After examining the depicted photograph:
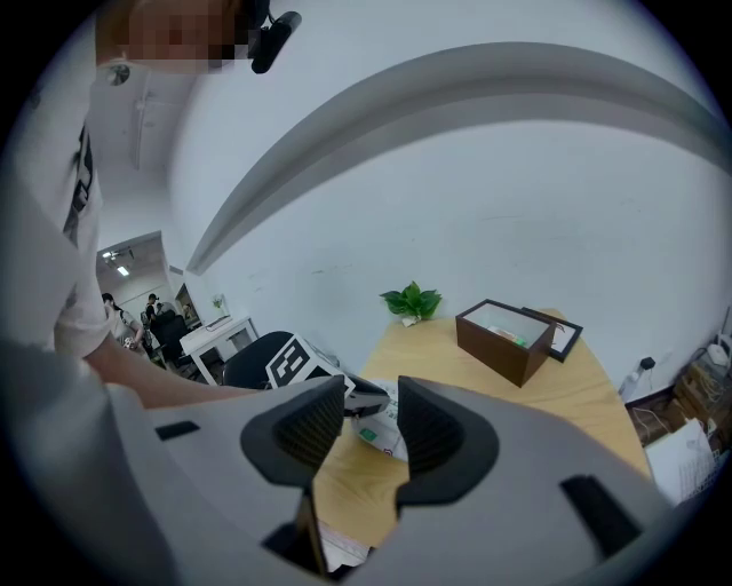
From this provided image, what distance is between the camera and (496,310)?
407mm

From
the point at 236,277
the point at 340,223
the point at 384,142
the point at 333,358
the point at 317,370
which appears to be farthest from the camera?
the point at 236,277

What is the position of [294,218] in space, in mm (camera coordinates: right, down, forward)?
(-342, -345, 735)

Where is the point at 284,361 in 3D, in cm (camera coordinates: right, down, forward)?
(-10.3, 8.5, 19.2)

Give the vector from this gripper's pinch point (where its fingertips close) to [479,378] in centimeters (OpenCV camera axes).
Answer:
(25.8, 14.1, 21.8)

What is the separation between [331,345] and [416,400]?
3.073 feet

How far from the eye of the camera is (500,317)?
1.306 ft

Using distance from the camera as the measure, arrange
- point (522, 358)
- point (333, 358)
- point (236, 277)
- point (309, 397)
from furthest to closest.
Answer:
1. point (236, 277)
2. point (333, 358)
3. point (522, 358)
4. point (309, 397)

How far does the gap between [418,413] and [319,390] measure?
0.054 meters

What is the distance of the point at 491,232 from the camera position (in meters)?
0.436

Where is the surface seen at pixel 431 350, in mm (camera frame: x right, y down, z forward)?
(183, 169, 465)

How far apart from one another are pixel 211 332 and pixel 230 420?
71.37 inches

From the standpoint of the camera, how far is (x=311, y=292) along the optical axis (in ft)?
2.827

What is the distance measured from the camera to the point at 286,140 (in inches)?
17.80

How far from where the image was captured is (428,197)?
480 millimetres

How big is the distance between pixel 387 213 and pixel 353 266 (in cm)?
24.5

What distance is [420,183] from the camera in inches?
18.64

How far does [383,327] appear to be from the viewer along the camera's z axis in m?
0.742

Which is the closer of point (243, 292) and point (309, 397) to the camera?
point (309, 397)

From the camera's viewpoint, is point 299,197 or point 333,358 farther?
point 333,358

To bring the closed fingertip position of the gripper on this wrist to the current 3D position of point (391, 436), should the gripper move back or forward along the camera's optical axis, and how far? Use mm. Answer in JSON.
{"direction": "forward", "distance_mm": 134}

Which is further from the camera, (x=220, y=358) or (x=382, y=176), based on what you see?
(x=220, y=358)

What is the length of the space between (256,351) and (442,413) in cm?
87.4

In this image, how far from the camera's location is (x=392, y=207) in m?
0.539

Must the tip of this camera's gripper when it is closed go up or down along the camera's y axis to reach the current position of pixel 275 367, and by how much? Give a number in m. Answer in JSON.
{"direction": "down", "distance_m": 0.042}

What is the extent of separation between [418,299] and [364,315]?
10.73 inches

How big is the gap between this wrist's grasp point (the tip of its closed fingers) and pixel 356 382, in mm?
226
